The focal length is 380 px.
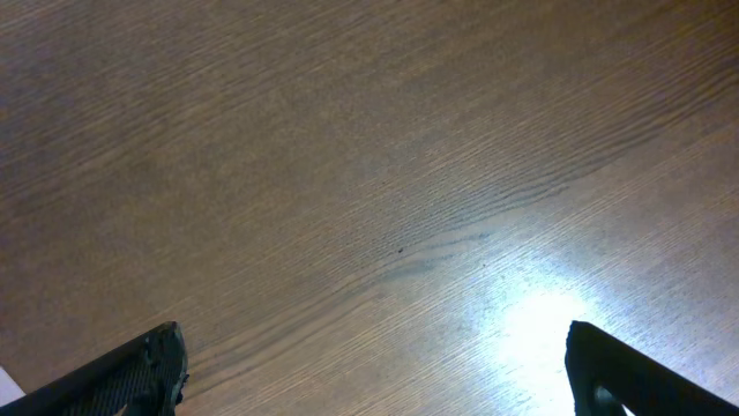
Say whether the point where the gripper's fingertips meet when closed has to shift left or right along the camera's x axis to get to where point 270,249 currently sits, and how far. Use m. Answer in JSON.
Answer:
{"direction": "left", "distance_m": 0.068}

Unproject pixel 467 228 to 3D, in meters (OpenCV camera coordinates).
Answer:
(0.077, 0.017, 0.287)

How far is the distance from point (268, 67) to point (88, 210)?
6.10 inches

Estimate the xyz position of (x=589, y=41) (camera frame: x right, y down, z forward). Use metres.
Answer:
(0.176, -0.130, 0.292)

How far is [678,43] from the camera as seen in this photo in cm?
30.3

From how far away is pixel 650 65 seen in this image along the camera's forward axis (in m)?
0.30

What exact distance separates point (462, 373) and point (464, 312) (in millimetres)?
50

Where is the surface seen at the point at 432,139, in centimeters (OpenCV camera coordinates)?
(4.9, -5.0, 27.9)

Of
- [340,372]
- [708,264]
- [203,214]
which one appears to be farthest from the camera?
[708,264]

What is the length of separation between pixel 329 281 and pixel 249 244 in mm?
63

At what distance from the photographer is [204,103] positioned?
25.5 centimetres

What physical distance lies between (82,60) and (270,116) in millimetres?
125

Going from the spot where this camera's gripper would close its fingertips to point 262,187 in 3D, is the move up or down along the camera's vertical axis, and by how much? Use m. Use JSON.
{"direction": "up", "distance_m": 0.048}

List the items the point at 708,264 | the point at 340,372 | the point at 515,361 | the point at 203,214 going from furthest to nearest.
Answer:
the point at 708,264
the point at 515,361
the point at 340,372
the point at 203,214

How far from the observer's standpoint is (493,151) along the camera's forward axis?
28.7 centimetres

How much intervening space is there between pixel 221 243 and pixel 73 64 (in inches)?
5.90

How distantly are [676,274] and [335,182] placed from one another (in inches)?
11.84

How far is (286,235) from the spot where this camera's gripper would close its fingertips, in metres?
0.18

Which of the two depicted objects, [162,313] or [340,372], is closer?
[162,313]

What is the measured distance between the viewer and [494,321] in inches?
11.65

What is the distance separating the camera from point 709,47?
307mm

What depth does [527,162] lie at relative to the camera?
291 millimetres

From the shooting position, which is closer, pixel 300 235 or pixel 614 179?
pixel 300 235

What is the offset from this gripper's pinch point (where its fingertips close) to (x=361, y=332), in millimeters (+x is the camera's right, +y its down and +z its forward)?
(-3, 59, 186)

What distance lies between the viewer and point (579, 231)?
301mm

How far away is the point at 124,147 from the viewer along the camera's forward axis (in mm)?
249

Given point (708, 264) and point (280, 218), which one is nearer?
point (280, 218)
